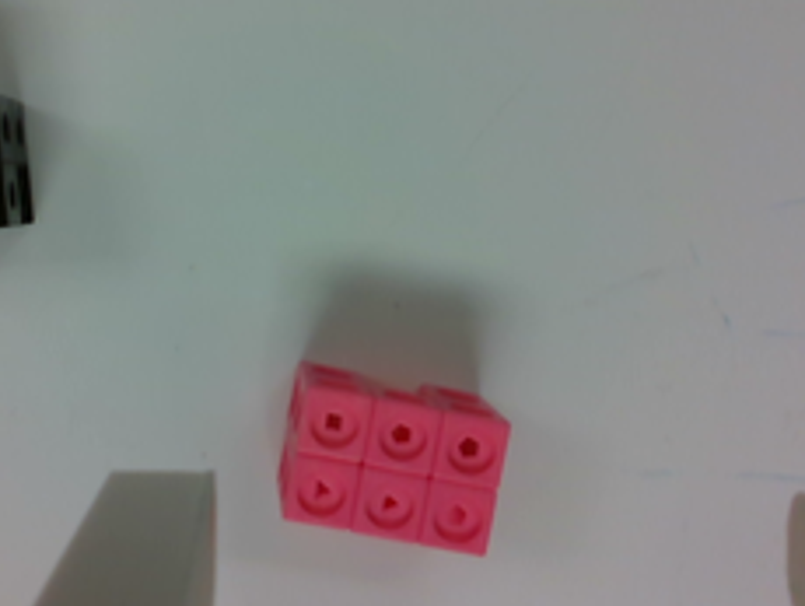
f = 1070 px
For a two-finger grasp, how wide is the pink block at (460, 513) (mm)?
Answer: 18 millimetres
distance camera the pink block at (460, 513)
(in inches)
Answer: 12.1 inches
